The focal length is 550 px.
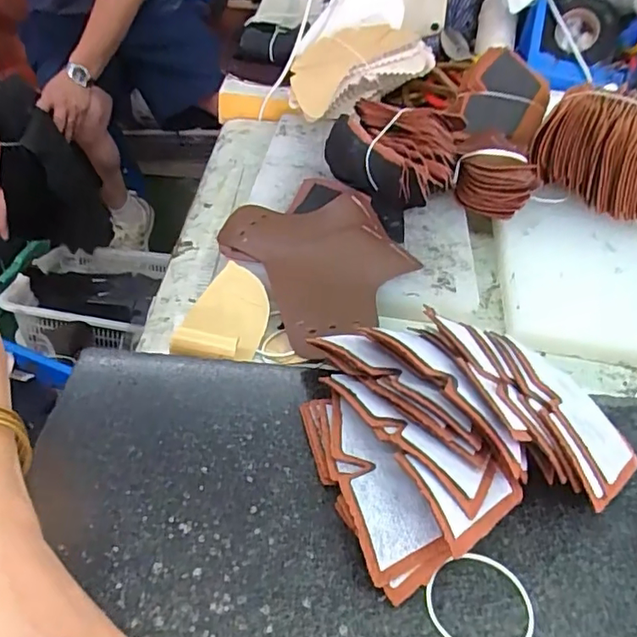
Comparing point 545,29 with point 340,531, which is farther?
point 545,29

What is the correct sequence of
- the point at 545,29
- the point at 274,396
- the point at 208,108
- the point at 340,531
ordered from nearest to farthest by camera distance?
1. the point at 340,531
2. the point at 274,396
3. the point at 545,29
4. the point at 208,108

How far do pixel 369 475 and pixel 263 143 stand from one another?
0.435 metres

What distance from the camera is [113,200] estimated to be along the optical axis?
1275mm

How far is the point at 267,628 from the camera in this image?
0.784 ft

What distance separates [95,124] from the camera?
1.089m

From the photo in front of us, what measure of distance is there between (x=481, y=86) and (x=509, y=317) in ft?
0.823

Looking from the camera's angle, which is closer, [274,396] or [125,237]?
[274,396]

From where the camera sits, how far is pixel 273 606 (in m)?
0.246

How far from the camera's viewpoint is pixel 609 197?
480mm

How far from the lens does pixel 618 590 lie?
0.862 ft

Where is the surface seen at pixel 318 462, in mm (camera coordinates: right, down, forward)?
(0, 79, 299)

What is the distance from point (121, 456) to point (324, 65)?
493 millimetres

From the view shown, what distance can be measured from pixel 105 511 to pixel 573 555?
23.5cm

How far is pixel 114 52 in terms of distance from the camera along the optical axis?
3.509 ft

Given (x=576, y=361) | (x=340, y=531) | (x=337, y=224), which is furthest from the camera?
(x=337, y=224)

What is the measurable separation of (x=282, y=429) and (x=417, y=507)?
0.091 meters

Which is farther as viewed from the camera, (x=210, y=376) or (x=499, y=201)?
(x=499, y=201)

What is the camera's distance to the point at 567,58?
616 mm

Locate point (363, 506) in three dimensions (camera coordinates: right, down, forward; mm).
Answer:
(22, 90, 262)

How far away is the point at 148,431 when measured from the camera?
0.310 meters

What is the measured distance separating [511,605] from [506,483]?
0.186 feet

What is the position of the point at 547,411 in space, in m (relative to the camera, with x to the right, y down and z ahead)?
(0.119, 0.048, 0.288)
